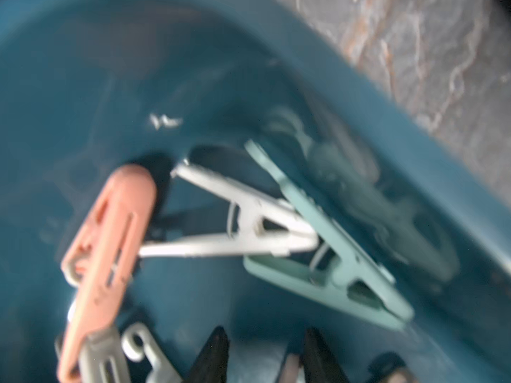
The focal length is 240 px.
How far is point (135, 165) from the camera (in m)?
0.086
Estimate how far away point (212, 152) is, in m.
0.095
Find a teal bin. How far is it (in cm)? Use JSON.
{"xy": [78, 64], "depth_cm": 5.1}
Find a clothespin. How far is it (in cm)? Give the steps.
Position in the image: (102, 252)
Edge pixels: (57, 373), (135, 165)
Span in pixels = √((135 − 57)² + (373 − 165)²) = 222 px
True span ≈ 7.7 cm
Depth = focal length × true span / span in pixels = 240 × 7.7 / 222 = 8.3 cm
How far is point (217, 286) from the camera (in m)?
0.099
